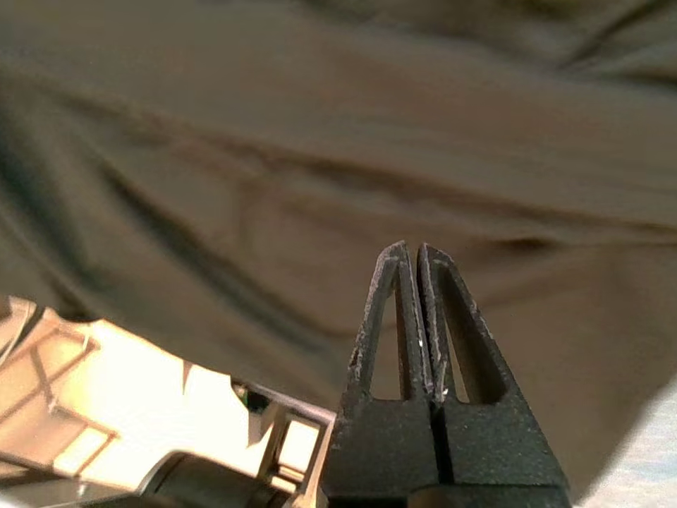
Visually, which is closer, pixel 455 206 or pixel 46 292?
pixel 455 206

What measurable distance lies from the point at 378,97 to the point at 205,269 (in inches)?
5.32

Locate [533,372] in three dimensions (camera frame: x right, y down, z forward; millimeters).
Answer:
(99, 60, 225)

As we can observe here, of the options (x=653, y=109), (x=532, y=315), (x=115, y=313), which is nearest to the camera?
(x=653, y=109)

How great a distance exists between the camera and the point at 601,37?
0.16 m

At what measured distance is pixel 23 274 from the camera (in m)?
0.30

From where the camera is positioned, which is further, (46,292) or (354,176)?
(46,292)

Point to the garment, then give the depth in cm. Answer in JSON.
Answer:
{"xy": [348, 141], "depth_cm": 19.9}

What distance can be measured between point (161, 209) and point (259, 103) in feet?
0.27

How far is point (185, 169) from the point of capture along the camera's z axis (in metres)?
0.24

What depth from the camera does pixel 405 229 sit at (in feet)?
0.69

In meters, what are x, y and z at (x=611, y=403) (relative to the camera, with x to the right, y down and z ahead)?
(0.136, 0.075, 0.215)

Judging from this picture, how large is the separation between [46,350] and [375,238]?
177.3 cm

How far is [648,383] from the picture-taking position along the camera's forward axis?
20.3 cm

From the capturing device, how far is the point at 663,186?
0.546ft

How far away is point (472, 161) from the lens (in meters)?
0.19

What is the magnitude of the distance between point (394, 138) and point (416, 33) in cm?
4.2

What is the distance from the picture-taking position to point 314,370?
0.26 m
